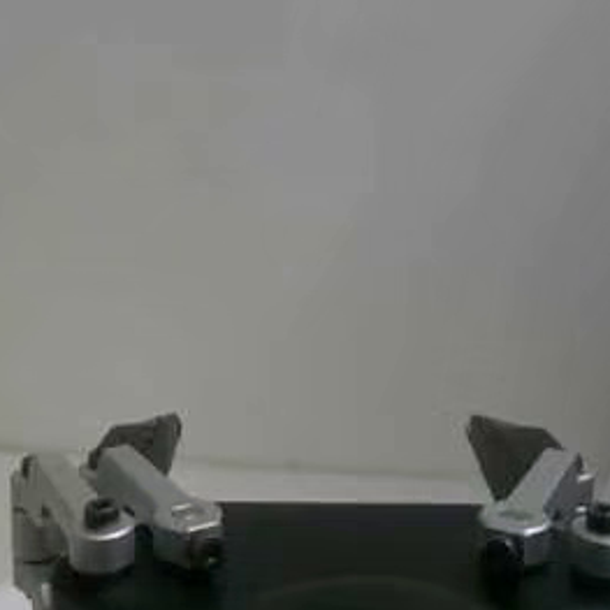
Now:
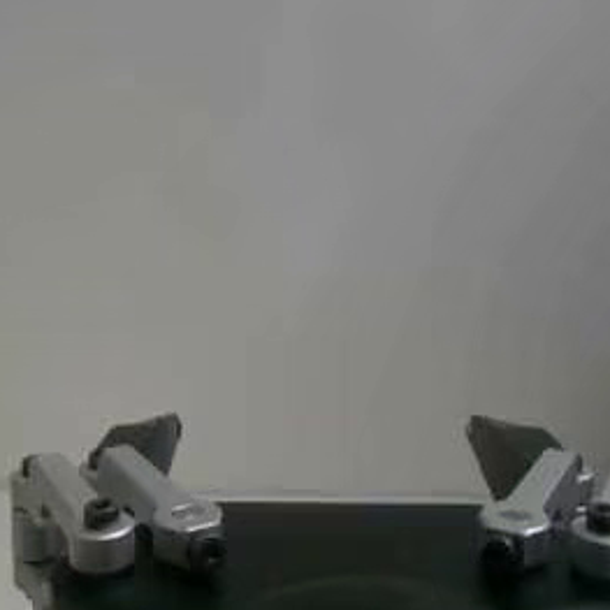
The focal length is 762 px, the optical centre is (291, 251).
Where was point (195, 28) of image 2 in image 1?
out of view
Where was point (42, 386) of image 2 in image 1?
[54, 347]
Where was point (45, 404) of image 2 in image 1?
[56, 366]
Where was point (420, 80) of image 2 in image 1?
[456, 29]
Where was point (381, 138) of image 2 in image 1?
[412, 92]
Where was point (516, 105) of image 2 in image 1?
[560, 57]
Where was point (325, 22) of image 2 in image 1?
out of view
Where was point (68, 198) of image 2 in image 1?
[81, 153]
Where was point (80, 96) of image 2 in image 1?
[93, 45]
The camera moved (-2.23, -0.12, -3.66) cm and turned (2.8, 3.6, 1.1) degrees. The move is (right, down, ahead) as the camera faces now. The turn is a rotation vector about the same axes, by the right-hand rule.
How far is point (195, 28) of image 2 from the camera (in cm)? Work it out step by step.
Match in image 1: out of view, so can't triangulate
Depth ≈ 65.7 cm
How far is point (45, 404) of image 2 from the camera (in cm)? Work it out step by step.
Match in image 1: (56, 366)
Lens distortion: small
Without the rotation = (56, 366) rotated by (-2.8, -3.6, -1.1) degrees = (3, 412)
Parallax in x = 3 - 45 = -42 px
Pixels from centre = 3 - 291 = -288 px
Depth = (focal length · move right - pixels from centre · move ahead) / parallax = (762 · (-2.23) - (-288) · (-3.66)) / (-42) = (-1699.26 - 1054.08) / (-42) = -2753.34 / (-42) = 65.6 cm
